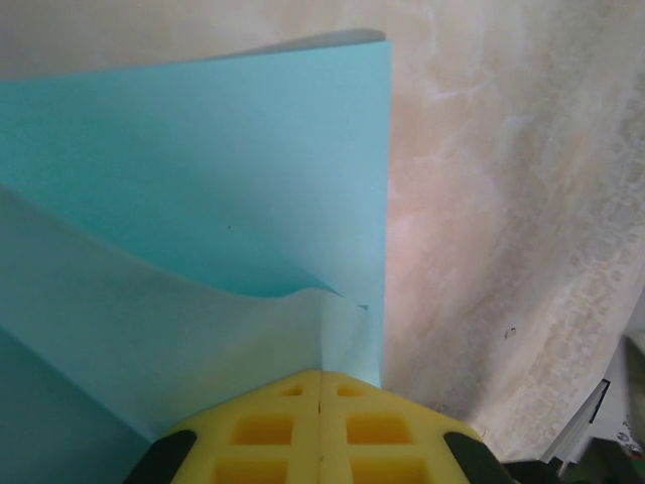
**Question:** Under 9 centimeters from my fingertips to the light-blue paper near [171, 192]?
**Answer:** yes

